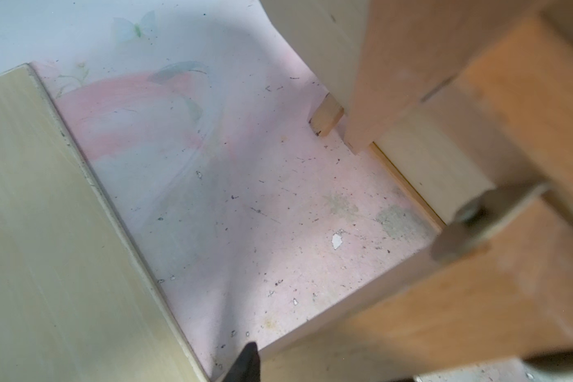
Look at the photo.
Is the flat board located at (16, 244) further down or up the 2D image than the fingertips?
up

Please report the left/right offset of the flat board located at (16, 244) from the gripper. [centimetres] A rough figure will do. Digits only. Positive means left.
+23

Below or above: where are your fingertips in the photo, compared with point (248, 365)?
above

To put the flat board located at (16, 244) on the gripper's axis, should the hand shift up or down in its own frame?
down

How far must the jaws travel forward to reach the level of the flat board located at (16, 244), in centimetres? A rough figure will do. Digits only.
11

